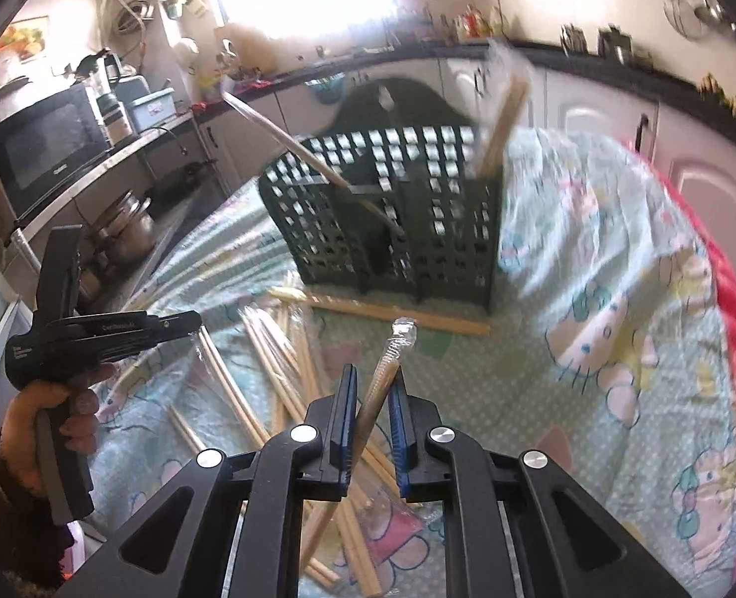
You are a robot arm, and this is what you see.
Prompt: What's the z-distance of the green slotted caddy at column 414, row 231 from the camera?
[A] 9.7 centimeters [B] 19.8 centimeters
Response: B

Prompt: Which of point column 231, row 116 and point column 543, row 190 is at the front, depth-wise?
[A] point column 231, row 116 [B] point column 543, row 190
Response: B

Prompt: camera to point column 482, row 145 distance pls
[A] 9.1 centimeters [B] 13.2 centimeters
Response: B

